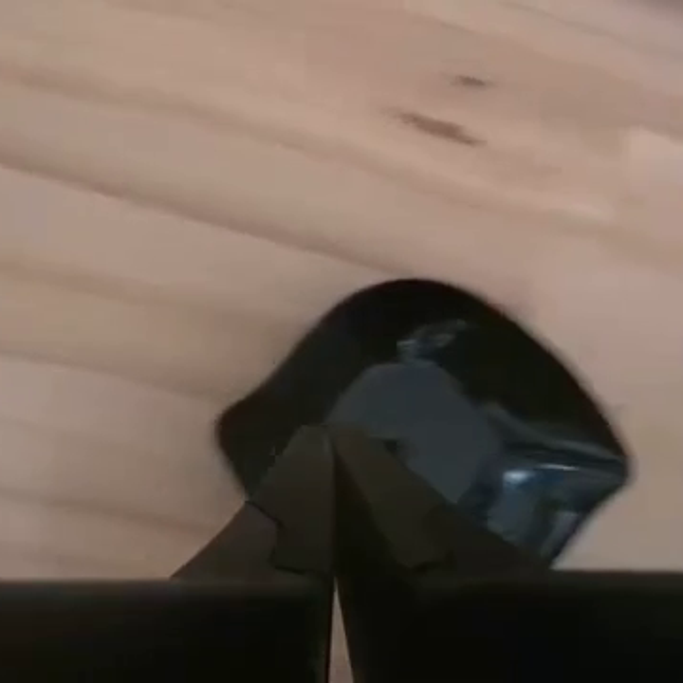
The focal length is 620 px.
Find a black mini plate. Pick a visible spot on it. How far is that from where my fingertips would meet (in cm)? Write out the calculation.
Where the fingertips would meet: at (330, 451), depth ~ 10.9 cm
Black mini plate: at (416, 367), depth ~ 16.7 cm
Ahead = object depth - fingertip depth = 16.7 - 10.9 = 5.8 cm
Right of the fingertips ~ 2.9 cm
Down from the fingertips ~ -1.3 cm
Total distance = sqrt(ahead**2 + right**2 + down**2) = sqrt(5.8**2 + 2.9**2 + (-1.3)**2) = 6.6 cm
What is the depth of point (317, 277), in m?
0.190
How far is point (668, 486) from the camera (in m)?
0.192
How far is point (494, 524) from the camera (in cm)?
16.7
